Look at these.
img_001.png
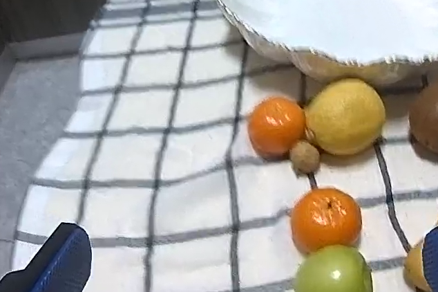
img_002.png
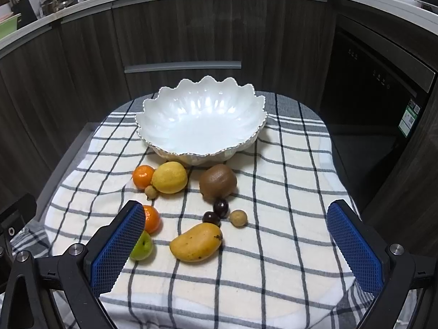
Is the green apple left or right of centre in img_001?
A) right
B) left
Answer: A)
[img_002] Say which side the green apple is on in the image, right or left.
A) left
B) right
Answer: A)
